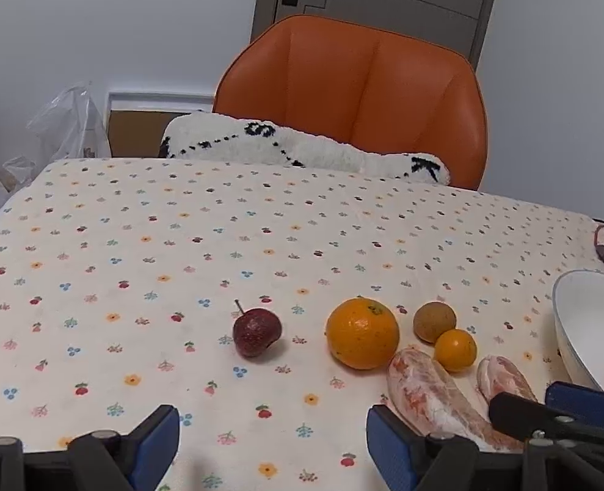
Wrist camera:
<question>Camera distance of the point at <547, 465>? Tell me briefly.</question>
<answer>Around 8.0 centimetres.</answer>
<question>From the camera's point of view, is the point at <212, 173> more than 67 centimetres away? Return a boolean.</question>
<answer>False</answer>
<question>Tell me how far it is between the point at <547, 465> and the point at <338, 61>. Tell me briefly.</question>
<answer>I'd say 80.9 centimetres.</answer>
